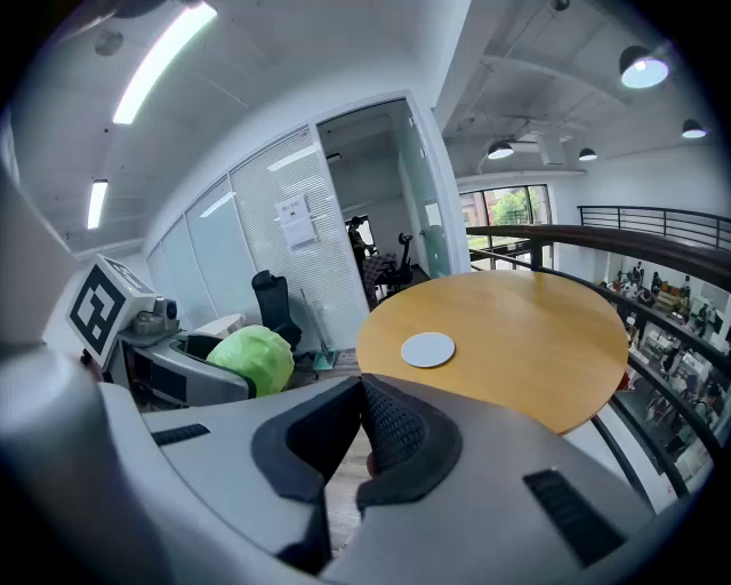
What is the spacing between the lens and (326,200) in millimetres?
1479

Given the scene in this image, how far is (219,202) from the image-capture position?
5.170 ft

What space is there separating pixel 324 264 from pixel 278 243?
1.815 feet

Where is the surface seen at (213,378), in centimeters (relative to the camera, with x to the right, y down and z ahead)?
(-10.0, 5.9, 8.4)

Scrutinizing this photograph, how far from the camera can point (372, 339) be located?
2.022ft

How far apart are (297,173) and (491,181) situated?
479.6 cm

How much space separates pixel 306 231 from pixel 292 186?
472 millimetres

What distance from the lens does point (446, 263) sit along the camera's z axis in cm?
160.0

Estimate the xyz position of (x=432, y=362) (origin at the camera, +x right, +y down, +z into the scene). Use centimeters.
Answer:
(17.3, 18.9, 40.8)

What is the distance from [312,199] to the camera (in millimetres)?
1486

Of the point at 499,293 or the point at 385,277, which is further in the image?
the point at 385,277

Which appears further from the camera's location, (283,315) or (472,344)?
(283,315)

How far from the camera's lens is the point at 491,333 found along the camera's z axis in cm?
43.8

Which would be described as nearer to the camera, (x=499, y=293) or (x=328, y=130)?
(x=499, y=293)

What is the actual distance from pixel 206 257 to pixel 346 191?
11.074ft

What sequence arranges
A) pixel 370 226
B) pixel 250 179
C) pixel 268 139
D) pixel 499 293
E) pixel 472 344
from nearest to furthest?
pixel 472 344 → pixel 499 293 → pixel 268 139 → pixel 250 179 → pixel 370 226

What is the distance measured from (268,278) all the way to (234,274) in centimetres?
77.0

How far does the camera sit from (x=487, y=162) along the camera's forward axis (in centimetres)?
324.4

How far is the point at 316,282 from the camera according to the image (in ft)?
5.62

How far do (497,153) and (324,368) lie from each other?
4.44 metres

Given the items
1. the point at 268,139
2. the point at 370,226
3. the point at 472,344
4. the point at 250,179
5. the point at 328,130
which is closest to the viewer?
the point at 472,344

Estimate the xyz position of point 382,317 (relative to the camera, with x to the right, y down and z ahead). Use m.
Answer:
(0.076, 0.125, 0.768)

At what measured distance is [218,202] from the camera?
5.178ft
